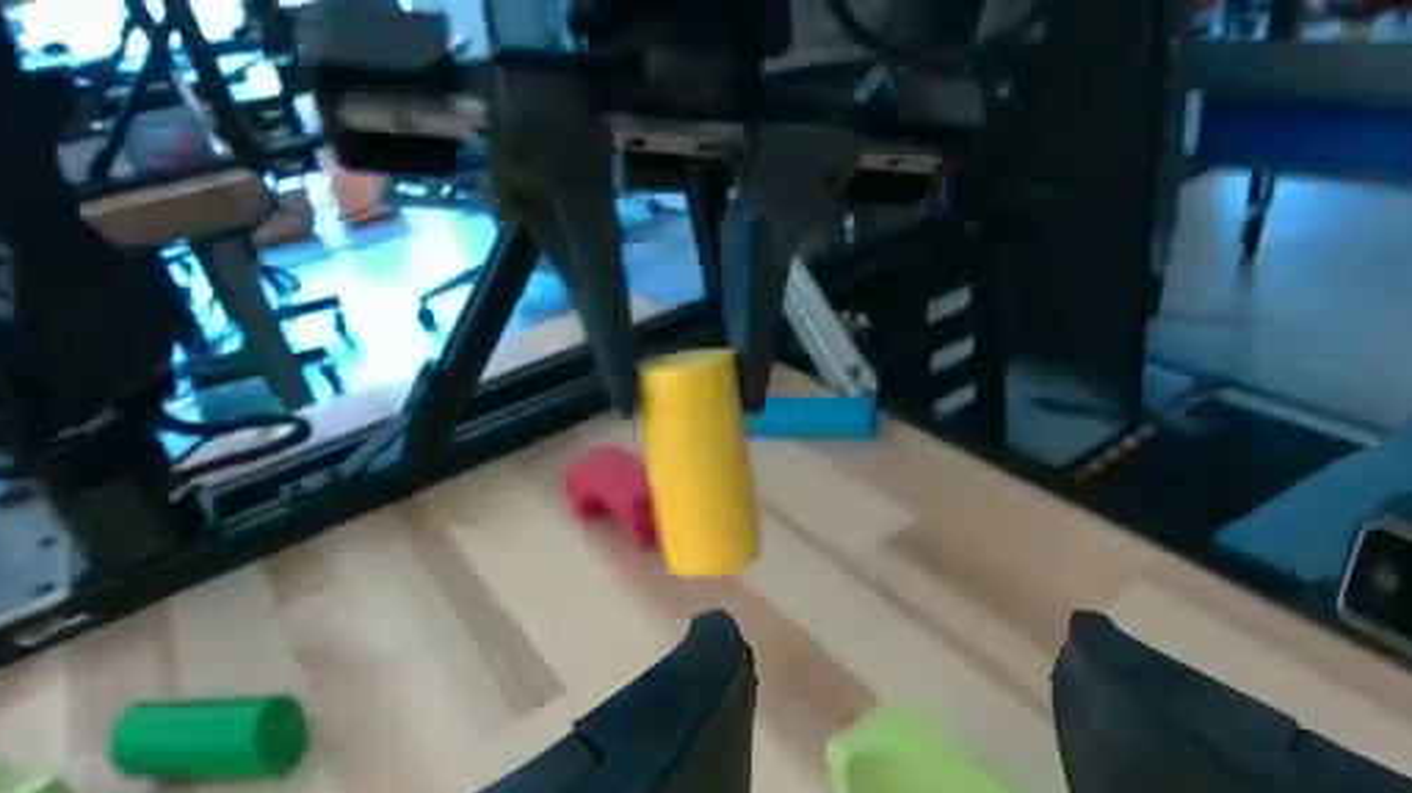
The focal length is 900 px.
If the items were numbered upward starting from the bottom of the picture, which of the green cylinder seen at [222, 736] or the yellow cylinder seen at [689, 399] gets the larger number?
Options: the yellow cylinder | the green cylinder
the yellow cylinder

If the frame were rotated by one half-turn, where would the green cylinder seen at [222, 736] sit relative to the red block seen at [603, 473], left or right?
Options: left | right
right

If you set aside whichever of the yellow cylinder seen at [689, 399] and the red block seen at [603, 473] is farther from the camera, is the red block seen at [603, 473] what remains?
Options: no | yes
no

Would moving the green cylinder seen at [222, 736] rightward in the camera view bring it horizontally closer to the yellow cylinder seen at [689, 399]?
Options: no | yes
yes

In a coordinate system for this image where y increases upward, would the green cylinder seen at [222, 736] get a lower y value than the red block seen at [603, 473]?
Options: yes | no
yes

